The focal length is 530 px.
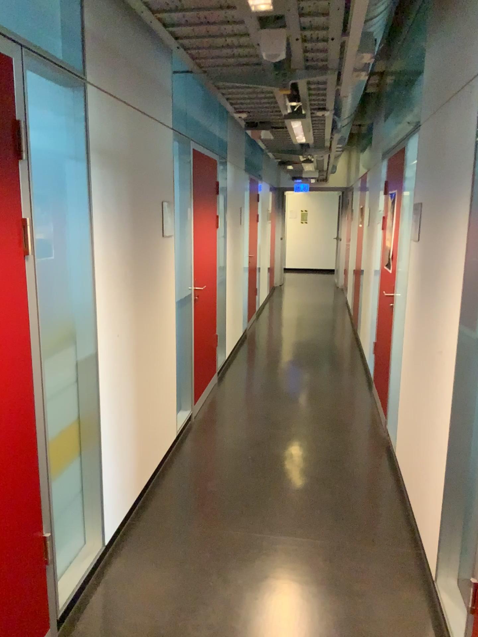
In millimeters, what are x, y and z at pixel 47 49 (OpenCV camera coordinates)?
(-765, -1051, 2119)

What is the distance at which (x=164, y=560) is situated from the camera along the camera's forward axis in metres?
2.52

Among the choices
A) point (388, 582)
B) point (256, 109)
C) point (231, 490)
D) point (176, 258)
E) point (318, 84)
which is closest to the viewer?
point (388, 582)

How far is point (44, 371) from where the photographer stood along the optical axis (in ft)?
6.82

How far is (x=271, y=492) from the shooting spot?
3.14 metres

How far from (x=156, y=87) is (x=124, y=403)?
1.73 meters

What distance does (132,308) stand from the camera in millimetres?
2750

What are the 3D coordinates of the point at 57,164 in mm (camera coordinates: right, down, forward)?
(-734, -599, 2146)

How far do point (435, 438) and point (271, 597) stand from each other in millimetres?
988

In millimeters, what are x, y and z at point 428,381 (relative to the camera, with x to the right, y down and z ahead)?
(870, 317, 2416)

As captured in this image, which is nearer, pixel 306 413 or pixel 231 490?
pixel 231 490

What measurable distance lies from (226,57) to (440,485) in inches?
80.6

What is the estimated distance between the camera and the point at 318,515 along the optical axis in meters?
2.91

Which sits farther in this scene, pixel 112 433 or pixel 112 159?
pixel 112 433

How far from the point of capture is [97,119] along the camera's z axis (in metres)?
2.23

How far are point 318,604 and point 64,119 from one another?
2279mm

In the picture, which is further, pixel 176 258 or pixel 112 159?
pixel 176 258

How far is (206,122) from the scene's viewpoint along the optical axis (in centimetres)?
384

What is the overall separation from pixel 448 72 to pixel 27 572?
255cm

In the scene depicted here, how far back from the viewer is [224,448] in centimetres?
375

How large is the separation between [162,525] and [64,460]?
841 mm

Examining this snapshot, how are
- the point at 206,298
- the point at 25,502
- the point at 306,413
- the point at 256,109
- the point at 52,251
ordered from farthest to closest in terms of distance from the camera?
the point at 206,298, the point at 306,413, the point at 256,109, the point at 52,251, the point at 25,502

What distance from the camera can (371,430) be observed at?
4.06 metres
